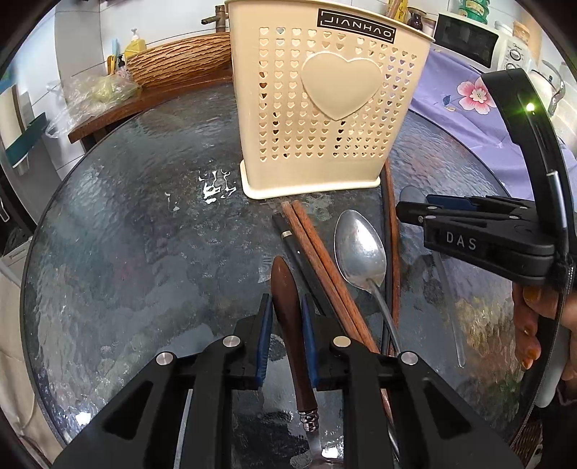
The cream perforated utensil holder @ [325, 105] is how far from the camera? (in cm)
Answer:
12.4
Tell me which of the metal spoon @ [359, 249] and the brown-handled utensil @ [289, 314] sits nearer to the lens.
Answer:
brown-handled utensil
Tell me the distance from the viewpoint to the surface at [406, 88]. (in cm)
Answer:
11.7
